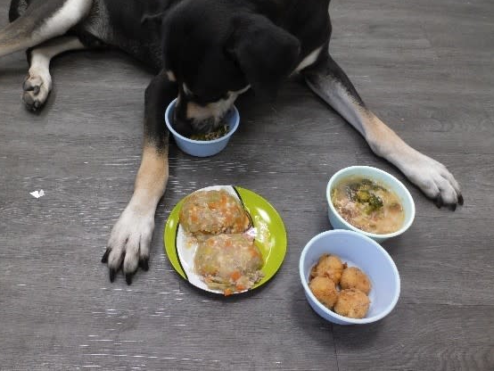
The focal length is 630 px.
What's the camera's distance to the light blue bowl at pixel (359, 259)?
0.816 m

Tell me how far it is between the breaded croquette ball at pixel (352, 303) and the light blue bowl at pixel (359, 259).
0.075 m

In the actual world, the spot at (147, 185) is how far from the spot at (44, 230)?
0.156 m

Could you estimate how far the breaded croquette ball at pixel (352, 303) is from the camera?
0.759 m

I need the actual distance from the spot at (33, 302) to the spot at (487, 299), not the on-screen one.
0.592 m

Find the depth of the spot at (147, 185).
0.884 m

